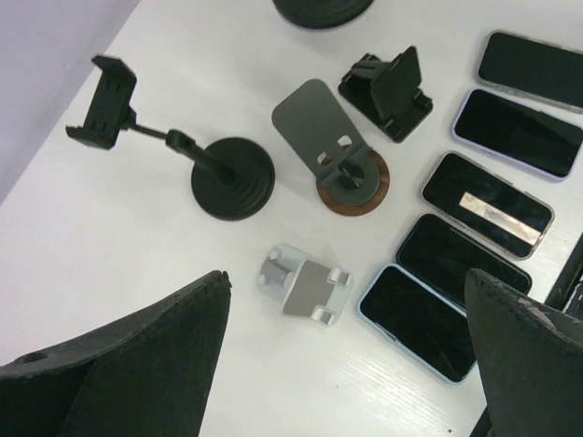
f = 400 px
lateral delta fingertips to the phone stand located at (232, 176)
(Unit: inches) Count right as positive. Answer: -5.8
Work out how far the phone stand located at (232, 176) is from the camera's viewpoint. (Unit: inches) Answer: 20.4
